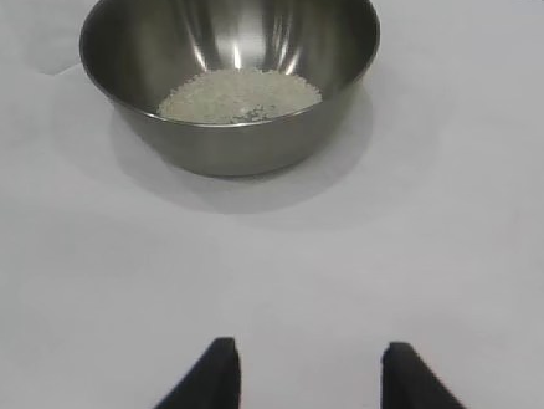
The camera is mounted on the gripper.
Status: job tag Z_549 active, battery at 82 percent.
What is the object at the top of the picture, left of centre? A shiny metal bowl
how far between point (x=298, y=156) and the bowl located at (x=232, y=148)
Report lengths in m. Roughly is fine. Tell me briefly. A string stretched from point (x=298, y=156) to the bowl located at (x=232, y=148) would measure 0.05 m.
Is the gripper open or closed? It is open.
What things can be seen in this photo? A metal bowl holding pale grains sits on a white surface, with two dark gripper fingers in front.
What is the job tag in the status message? The job tag is Z_549.
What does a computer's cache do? It keeps recently or often used data close at hand so it can be fetched faster.
